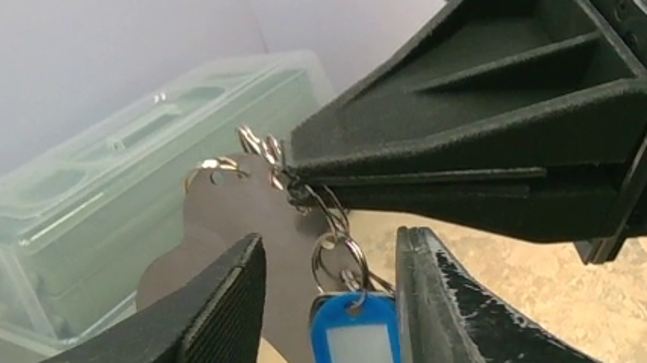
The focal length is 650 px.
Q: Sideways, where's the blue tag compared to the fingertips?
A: 0.4 cm to the right
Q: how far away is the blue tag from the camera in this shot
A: 14.8 cm
